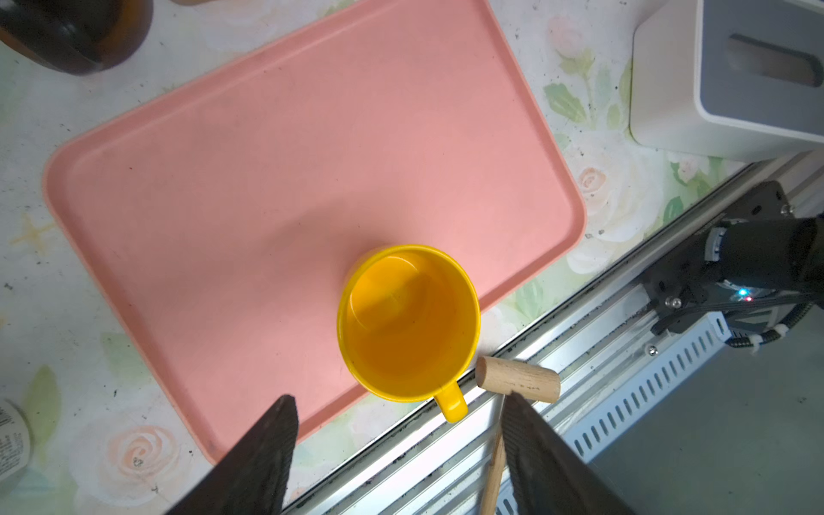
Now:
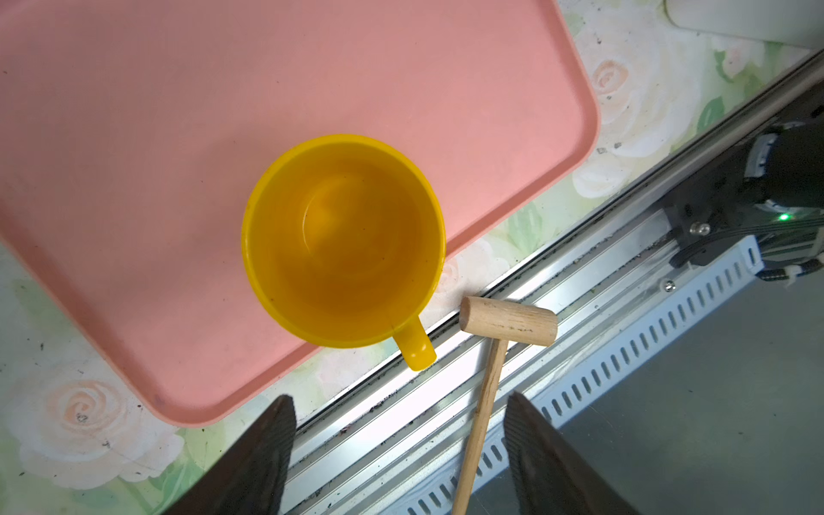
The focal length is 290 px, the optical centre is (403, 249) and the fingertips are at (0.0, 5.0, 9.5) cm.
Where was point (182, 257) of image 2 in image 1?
[246, 316]
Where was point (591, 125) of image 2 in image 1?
[579, 216]
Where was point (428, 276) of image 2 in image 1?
[466, 346]
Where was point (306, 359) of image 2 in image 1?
[343, 411]
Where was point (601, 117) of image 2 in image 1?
[587, 210]
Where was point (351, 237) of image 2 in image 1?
[389, 304]
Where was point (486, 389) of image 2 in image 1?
[499, 442]
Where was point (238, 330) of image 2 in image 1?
[286, 382]
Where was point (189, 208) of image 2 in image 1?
[258, 276]
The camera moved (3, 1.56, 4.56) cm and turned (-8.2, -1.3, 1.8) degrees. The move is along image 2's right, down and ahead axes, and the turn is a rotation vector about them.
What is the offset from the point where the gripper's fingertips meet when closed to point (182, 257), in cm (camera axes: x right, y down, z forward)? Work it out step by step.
In image 1: (246, 316)
Lens distortion: small
With the camera's turn undone = (246, 316) rotated by (8.2, 1.3, -1.8) degrees = (259, 277)
Parallax in x = 259 - 182 = 77 px
Pixels from centre = 259 - 403 = -144 px
Depth = (focal length * move right - pixels from centre * move ahead) / parallax = (290 * 3 - (-144) * 4.56) / 77 = (870 - (-656.64)) / 77 = 1526.64 / 77 = 19.8 cm
Right of the camera = (x - centre x) * depth / focal length = (182 - 403) * 19.8 / 290 = -15.1 cm
Down from the camera = (y - centre y) * depth / focal length = (257 - 249) * 19.8 / 290 = 0.5 cm
From the fingertips = (right, down, depth) - fingertips = (-15.1, 0.5, 19.8) - (0.0, 5.0, 9.5) = (-15.1, -4.5, 10.3) cm
Between the fingers? no
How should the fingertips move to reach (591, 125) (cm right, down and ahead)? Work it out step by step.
In image 1: (579, 216)
Lens distortion: small, but non-square pixels can throw off triangulation
Depth: about 22.0 cm
Right of the camera: about 14.3 cm
Down from the camera: about -8.8 cm
From the fingertips = (right, down, depth) - fingertips = (14.3, -8.8, 22.0) - (0.0, 5.0, 9.5) = (14.3, -13.8, 12.5) cm
Between the fingers? no
